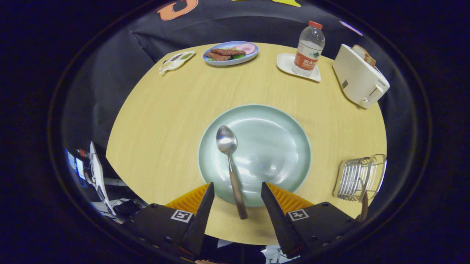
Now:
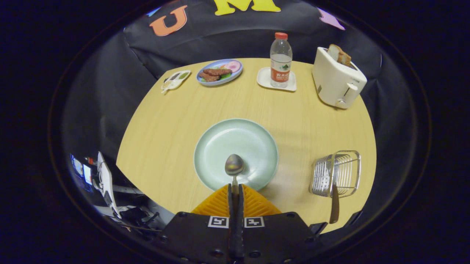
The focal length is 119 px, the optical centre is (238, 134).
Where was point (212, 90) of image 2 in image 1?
[221, 70]
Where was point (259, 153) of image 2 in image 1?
[286, 150]
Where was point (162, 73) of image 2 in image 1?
[162, 55]
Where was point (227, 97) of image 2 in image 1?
[242, 79]
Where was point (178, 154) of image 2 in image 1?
[176, 147]
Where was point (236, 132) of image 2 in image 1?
[256, 121]
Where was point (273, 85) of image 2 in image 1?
[295, 72]
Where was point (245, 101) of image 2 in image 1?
[264, 84]
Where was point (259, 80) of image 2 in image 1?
[279, 64]
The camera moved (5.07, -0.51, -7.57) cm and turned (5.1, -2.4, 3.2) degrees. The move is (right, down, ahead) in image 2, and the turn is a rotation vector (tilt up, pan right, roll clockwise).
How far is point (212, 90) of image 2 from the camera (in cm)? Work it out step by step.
Same point in image 1: (221, 70)
Lens distortion: too large to triangulate
Estimated depth ≈ 41.4 cm
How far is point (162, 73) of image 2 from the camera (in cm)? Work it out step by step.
Same point in image 1: (162, 55)
Lens distortion: too large to triangulate
Estimated depth ≈ 72.8 cm
